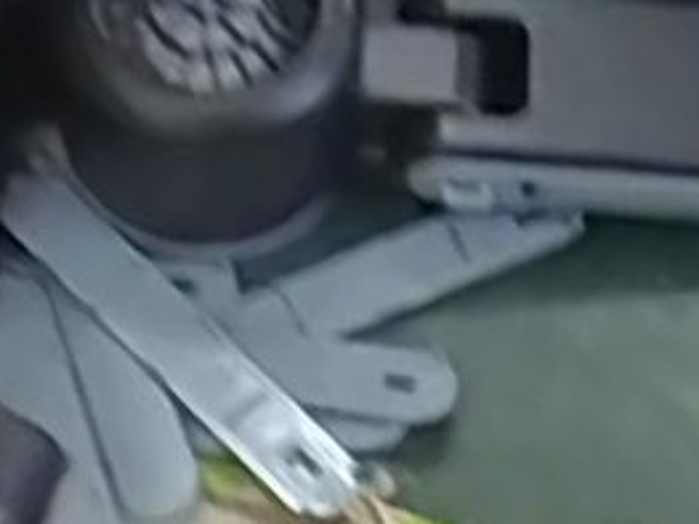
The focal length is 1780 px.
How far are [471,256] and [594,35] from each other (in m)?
0.050

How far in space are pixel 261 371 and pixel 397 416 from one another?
2.7 cm

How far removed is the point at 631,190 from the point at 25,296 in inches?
4.77

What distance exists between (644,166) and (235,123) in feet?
0.257

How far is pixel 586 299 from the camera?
35.5 centimetres

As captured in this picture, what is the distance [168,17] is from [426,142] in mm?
54

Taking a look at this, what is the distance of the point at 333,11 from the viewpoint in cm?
33.2

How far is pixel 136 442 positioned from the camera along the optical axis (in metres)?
0.337

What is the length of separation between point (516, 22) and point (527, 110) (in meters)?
0.021

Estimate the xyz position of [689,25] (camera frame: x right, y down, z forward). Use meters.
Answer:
(0.066, -0.046, 0.343)

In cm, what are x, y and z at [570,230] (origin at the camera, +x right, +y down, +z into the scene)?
(4.4, -0.6, 35.5)

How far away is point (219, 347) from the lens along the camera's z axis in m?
0.342

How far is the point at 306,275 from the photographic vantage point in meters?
0.358

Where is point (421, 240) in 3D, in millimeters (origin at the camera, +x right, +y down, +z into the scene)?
(14, -4, 357)

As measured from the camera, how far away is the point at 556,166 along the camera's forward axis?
1.107 feet

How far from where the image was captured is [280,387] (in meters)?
0.337

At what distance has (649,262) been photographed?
1.160 ft

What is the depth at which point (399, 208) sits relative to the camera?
357mm
